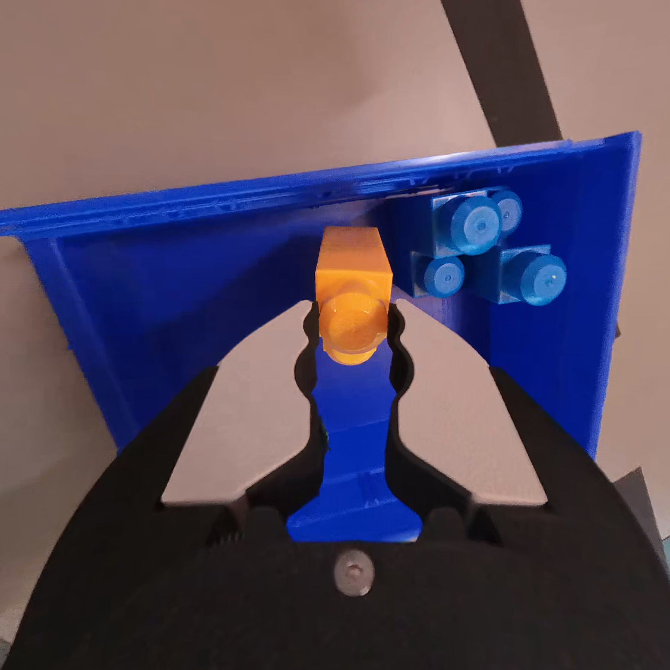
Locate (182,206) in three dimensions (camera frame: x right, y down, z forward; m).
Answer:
(-0.062, -0.053, 0.146)

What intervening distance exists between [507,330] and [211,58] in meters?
0.265

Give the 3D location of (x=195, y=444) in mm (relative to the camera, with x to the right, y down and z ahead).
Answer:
(-29, 23, 75)

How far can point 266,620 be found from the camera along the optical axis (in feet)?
0.151

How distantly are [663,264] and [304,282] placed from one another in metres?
0.316

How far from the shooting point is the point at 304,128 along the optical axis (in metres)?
0.220

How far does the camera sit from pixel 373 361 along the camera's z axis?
28.3cm

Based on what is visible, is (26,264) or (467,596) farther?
(26,264)

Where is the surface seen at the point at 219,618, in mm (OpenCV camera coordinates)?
(-15, 37, 47)

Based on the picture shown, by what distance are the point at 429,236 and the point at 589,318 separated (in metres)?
0.104

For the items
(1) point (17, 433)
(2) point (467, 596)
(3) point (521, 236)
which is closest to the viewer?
(2) point (467, 596)

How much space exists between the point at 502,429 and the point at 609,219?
0.158 m

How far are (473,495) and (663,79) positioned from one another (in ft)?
1.142

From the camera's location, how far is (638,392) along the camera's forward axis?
0.347 meters

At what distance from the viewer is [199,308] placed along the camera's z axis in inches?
9.84

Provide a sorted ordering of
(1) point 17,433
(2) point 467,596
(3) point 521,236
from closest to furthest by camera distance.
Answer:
1. (2) point 467,596
2. (3) point 521,236
3. (1) point 17,433

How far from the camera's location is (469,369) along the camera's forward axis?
0.091 m

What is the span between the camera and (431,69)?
0.711 feet

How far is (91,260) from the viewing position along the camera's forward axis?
0.207 meters

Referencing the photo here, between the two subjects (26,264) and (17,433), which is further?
(17,433)

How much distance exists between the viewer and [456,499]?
0.063 meters
